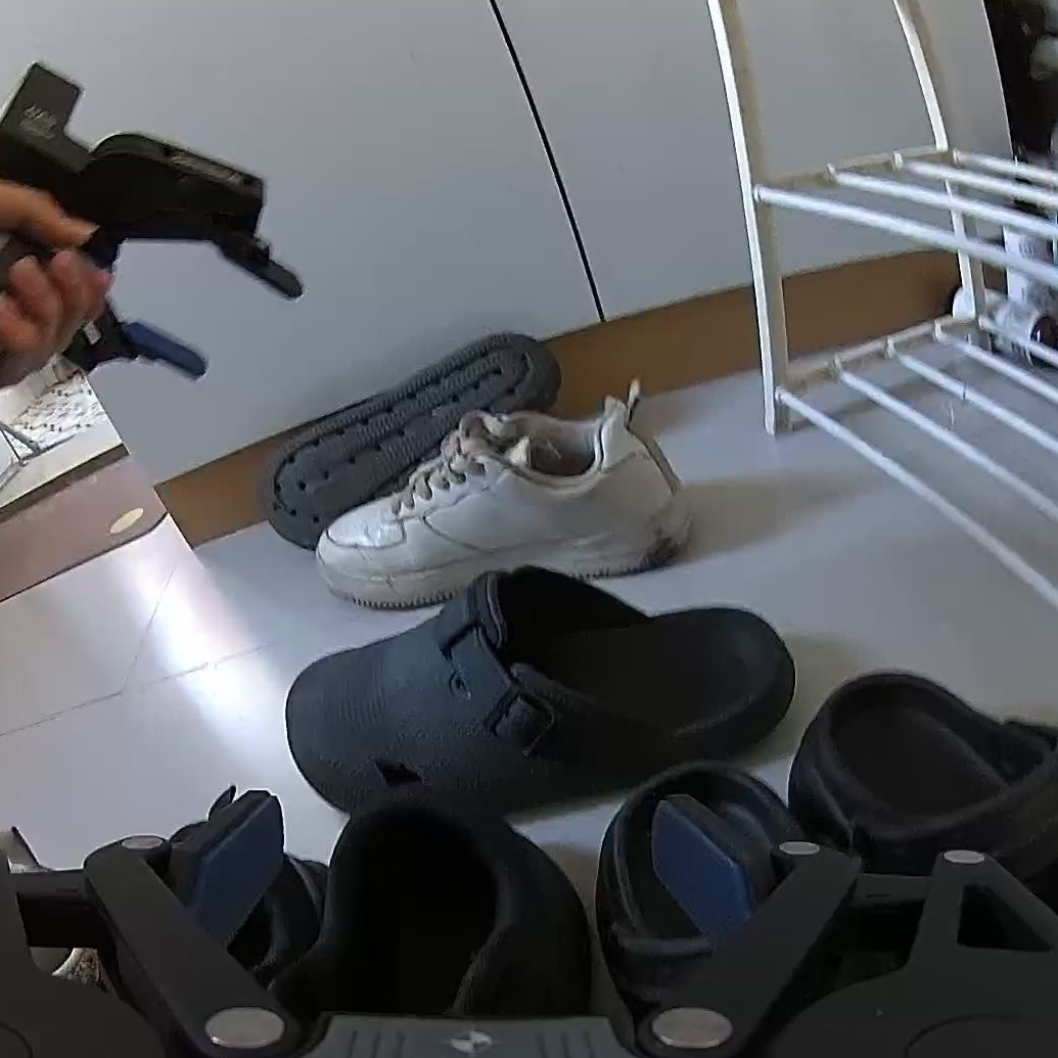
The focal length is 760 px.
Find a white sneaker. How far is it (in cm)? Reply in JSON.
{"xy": [569, 495], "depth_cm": 48.1}
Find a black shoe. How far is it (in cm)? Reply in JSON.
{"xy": [899, 776], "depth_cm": 28.8}
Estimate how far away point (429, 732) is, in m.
0.390
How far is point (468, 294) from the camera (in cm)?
63.3
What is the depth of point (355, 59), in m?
0.489
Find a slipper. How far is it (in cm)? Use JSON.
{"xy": [535, 693], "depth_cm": 35.9}
